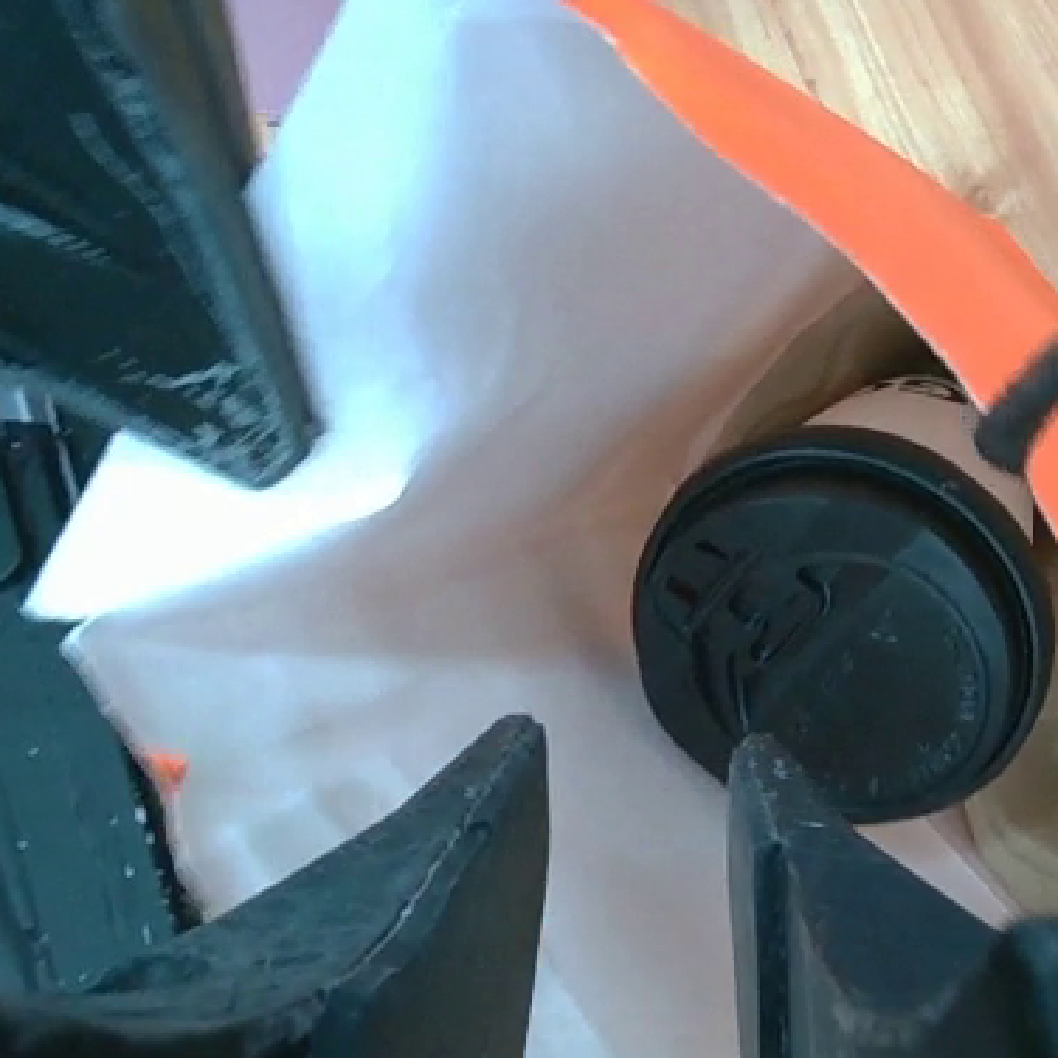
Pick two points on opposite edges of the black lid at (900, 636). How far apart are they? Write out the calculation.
True span ≈ 7.9 cm
Edge pixels: (644, 553), (1045, 684)
Span in pixels = √((1045 - 644)² + (684 - 553)²) = 422 px
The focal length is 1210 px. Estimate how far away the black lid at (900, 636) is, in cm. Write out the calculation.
Distance = focal length · true span / span in pixels = 1210 · 7.9 / 422 = 22.7 cm
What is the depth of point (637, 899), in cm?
21.9
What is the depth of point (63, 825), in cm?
37.9
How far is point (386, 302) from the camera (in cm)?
14.9
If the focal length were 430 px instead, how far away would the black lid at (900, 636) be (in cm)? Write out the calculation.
Distance = focal length · true span / span in pixels = 430 · 7.9 / 422 = 8.0 cm
